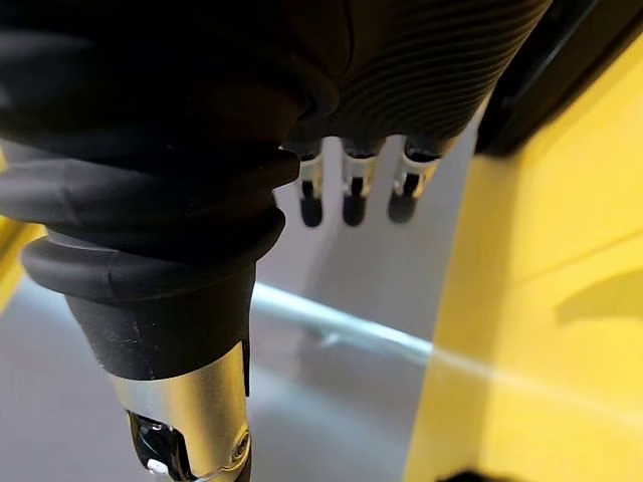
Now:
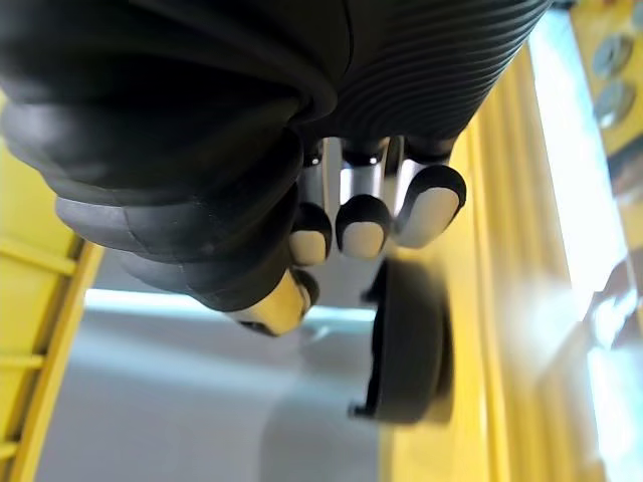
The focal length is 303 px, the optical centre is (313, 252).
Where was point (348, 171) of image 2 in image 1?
moved
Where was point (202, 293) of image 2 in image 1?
on the gripper
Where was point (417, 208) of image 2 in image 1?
moved
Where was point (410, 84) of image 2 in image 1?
on the gripper
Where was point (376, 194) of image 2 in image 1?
moved
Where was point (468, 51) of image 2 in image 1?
on the gripper
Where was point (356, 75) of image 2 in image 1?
on the gripper
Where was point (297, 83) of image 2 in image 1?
on the gripper
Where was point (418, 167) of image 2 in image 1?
on the gripper
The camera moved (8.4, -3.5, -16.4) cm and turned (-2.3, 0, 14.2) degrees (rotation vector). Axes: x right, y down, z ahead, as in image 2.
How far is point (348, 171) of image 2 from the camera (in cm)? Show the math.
In image 1: it moved, so can't triangulate
Depth ≈ 12.5 cm
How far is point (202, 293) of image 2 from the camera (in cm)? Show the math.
In image 1: it moves with the camera, so can't triangulate
Depth ≈ 7.7 cm
